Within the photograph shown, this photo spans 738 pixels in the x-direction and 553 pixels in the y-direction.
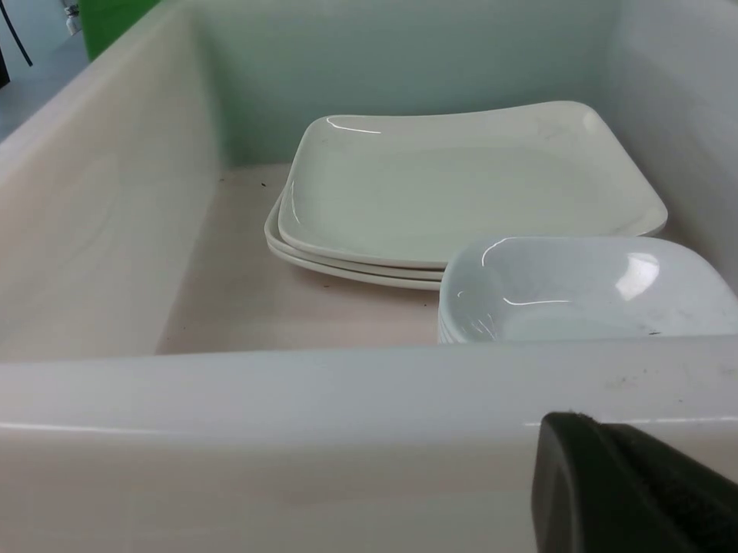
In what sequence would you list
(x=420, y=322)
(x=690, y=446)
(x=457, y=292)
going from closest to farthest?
1. (x=690, y=446)
2. (x=457, y=292)
3. (x=420, y=322)

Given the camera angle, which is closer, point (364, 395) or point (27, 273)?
point (364, 395)

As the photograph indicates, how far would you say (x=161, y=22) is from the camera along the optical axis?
0.476 metres

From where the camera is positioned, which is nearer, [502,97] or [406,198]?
[406,198]

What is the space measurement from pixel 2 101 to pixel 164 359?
77.2cm

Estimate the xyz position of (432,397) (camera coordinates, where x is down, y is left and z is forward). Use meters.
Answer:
(0.026, -0.014, 0.151)

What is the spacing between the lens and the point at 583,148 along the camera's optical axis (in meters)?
0.530

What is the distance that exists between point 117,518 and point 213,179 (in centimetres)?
42.1

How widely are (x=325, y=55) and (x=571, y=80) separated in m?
0.207

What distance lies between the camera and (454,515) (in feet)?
0.522

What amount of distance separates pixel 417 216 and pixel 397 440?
34.1 cm

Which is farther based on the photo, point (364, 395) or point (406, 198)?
point (406, 198)

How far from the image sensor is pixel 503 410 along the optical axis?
146 mm

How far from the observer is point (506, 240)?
1.196 feet

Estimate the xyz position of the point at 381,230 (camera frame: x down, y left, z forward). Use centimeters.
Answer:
(-3.0, -0.8, 45.9)

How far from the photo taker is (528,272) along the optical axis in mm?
360

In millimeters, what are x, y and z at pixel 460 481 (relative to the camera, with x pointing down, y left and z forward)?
(43, -19, 148)

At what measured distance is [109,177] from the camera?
1.196 ft

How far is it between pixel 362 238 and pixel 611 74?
27.7 centimetres

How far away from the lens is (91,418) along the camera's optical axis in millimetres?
149

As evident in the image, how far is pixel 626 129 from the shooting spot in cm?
56.0

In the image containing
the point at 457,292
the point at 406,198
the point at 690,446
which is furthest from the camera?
the point at 406,198

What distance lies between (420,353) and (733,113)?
0.342 m
